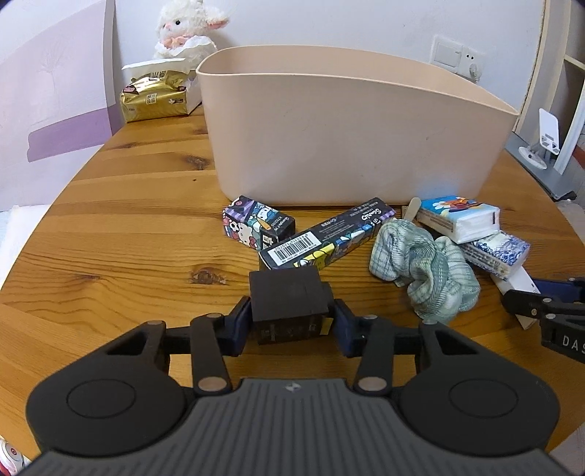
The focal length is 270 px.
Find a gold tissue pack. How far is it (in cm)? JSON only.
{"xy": [155, 97], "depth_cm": 37.1}
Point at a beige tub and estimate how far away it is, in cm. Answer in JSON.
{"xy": [347, 131], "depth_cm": 17.5}
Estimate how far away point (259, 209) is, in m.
0.200
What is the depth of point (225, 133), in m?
0.179
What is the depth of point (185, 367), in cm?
13.7
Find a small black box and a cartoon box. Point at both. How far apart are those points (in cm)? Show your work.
Small black box: pixel (289, 300), depth ~ 13.4 cm
Cartoon box: pixel (258, 227), depth ~ 18.8 cm
Gap across the image ~ 4.4 cm
Depth gap = 18.8 - 13.4 = 5.4 cm
Total distance = sqrt(gap across the image**2 + depth gap**2) = sqrt(4.4**2 + 5.4**2) = 7.0 cm
